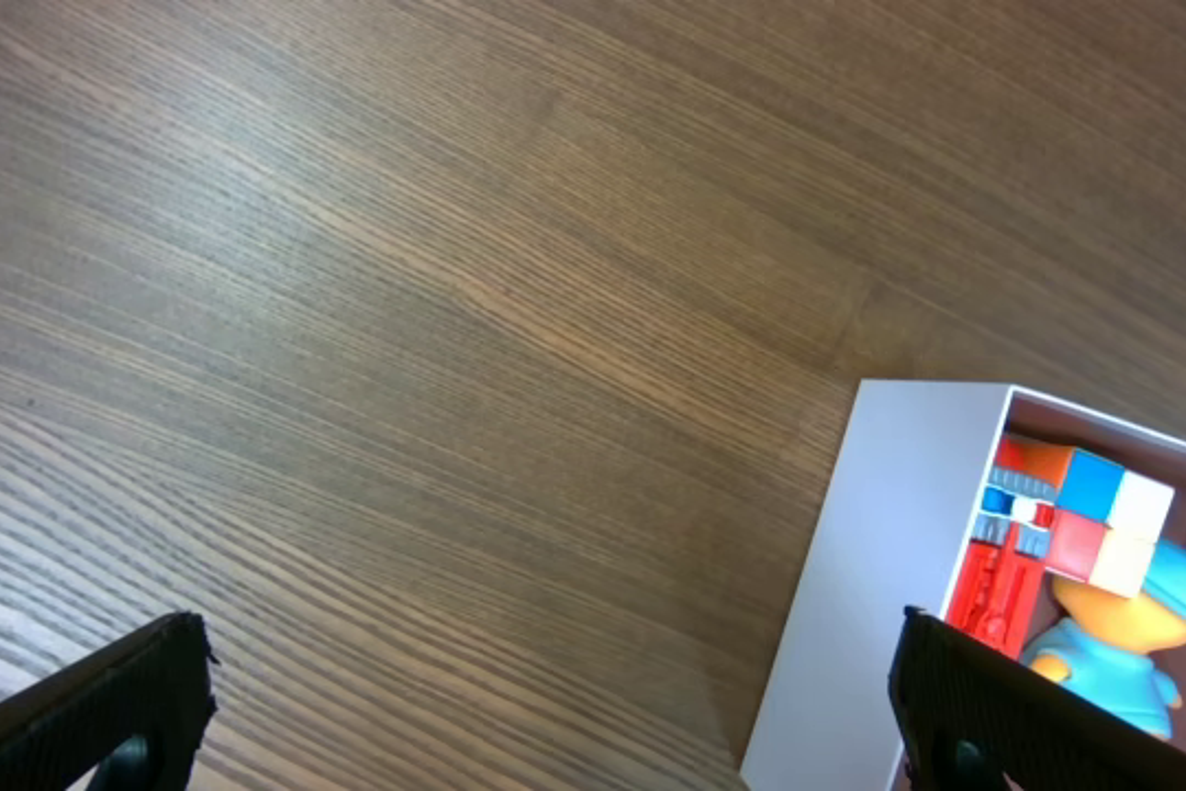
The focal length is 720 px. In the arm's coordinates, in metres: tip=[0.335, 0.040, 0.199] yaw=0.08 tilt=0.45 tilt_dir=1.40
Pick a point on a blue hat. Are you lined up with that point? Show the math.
Blue hat: at (1180, 583)
Spot straight below the gripper: (494, 466)
Gap right in the image: about 0.284 m
Gap up in the image: about -0.046 m
Image right, in the arm's axes = (cos(yaw), sin(yaw)) = (cos(0.08), sin(0.08)) = (0.997, 0.080)
Image up, in the arm's axes = (-sin(yaw), cos(yaw)) = (-0.080, 0.997)
Move = gap right * image right + gap up * image up = 0.284 * (0.997, 0.080) + (-0.046) * (-0.080, 0.997) = (0.287, -0.023) m
Target = tip + move = (0.335, 0.040) + (0.287, -0.023) = (0.622, 0.017) m
Distance to move = sqrt(0.287^2 + (-0.023)^2) = 0.288 m
Lined up (within 0.02 m)? 0.288 >= 0.02, so no
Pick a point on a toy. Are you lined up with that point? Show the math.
Toy: at (1092, 649)
Spot straight below the gripper: (494, 466)
Gap right in the image: about 0.262 m
Gap up in the image: about -0.080 m
Image right, in the arm's axes = (cos(yaw), sin(yaw)) = (cos(0.08), sin(0.08)) = (0.997, 0.080)
Image up, in the arm's axes = (-sin(yaw), cos(yaw)) = (-0.080, 0.997)
Move = gap right * image right + gap up * image up = 0.262 * (0.997, 0.080) + (-0.080) * (-0.080, 0.997) = (0.268, -0.059) m
Target = tip + move = (0.335, 0.040) + (0.268, -0.059) = (0.603, -0.019) m
Distance to move = sqrt(0.268^2 + (-0.059)^2) = 0.274 m
Lined up (within 0.02 m)? 0.274 >= 0.02, so no
